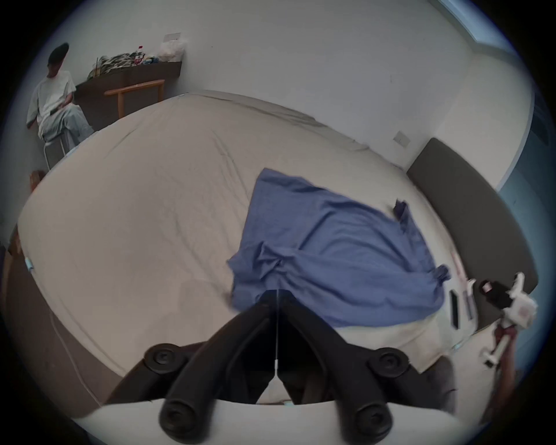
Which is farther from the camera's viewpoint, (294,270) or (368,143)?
(368,143)

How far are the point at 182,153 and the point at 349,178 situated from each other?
0.554 meters

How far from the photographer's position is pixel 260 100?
3.358ft

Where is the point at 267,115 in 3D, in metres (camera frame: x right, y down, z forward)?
(-0.062, -0.590, 0.782)

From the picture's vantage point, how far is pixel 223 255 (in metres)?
0.234

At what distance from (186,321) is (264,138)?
1.915ft

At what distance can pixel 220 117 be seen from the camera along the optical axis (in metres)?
0.582

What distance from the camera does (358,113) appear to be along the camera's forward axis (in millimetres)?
1020

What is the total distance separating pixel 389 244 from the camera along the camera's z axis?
1.255 ft

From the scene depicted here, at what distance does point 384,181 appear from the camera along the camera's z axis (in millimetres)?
747

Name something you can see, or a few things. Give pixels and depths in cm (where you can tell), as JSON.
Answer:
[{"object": "person", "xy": [54, 102]}, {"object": "cluttered shelf", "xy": [133, 75]}, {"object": "shirt", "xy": [331, 255], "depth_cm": 29.3}]

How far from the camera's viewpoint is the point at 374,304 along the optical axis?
24.8cm

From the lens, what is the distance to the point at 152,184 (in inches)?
10.53

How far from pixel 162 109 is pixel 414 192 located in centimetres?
163.8

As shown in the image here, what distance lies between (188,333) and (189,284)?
6.7 centimetres

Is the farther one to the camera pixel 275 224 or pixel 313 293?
pixel 275 224

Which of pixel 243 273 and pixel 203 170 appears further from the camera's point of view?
pixel 203 170

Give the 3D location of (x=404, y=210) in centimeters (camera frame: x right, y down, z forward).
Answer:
(45.2, -4.5, 47.6)
